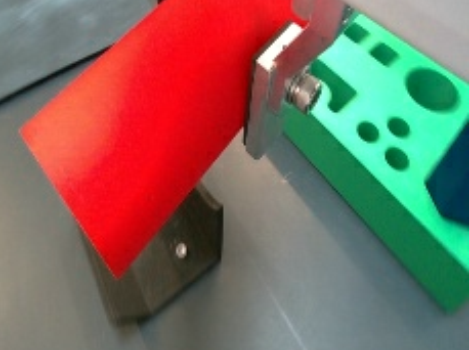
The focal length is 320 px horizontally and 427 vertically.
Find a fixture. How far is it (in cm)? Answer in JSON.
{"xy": [160, 258], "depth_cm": 30.4}
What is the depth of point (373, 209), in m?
0.304
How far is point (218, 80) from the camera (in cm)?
12.3
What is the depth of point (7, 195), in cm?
35.1
